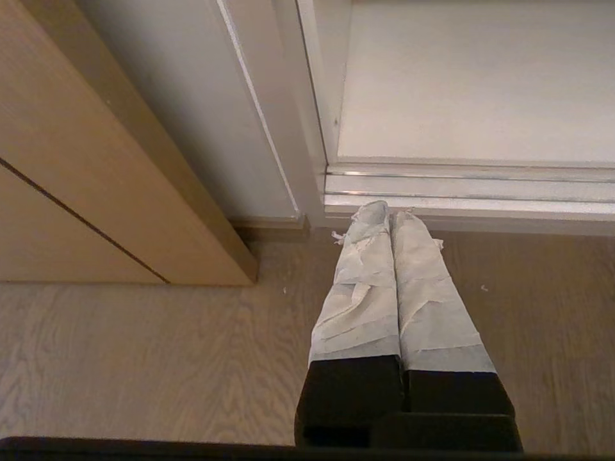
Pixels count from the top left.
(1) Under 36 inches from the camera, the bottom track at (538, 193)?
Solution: Yes.
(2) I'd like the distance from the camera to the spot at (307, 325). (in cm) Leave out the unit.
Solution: 73.1
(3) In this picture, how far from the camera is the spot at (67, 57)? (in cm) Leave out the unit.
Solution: 31.5
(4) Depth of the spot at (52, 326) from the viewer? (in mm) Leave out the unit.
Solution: 807
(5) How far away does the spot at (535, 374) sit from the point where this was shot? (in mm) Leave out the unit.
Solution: 637
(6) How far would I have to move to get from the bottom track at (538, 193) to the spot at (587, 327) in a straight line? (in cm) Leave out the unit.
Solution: 24.2
